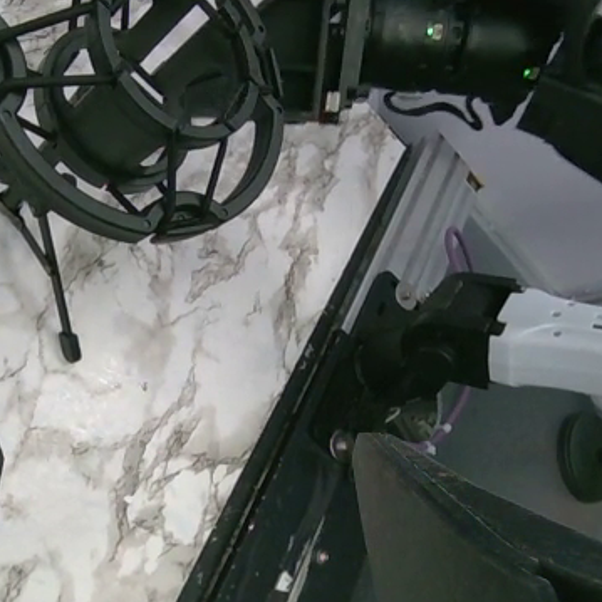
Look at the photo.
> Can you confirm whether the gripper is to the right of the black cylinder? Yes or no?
no
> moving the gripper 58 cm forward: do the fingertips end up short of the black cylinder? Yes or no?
no
